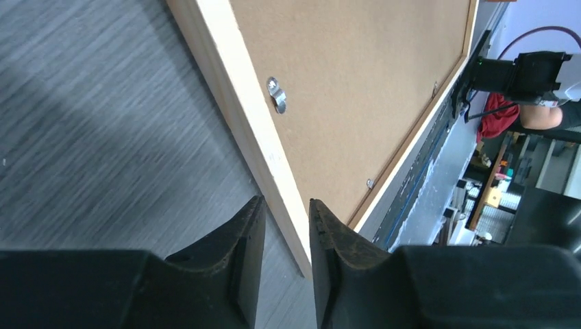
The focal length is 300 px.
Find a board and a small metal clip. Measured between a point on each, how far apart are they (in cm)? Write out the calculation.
Board: at (357, 56), depth ≈ 23.4 cm
Small metal clip: at (277, 92), depth ≈ 17.3 cm
Offset across the image ≈ 7.6 cm
Depth offset = 23.4 - 17.3 = 6.1 cm
Straight-line distance = sqrt(offset across the image^2 + depth offset^2) = sqrt(7.6^2 + 6.1^2) = 9.7 cm
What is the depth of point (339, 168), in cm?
26.3
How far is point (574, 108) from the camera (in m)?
0.70
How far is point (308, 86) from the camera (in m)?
0.20
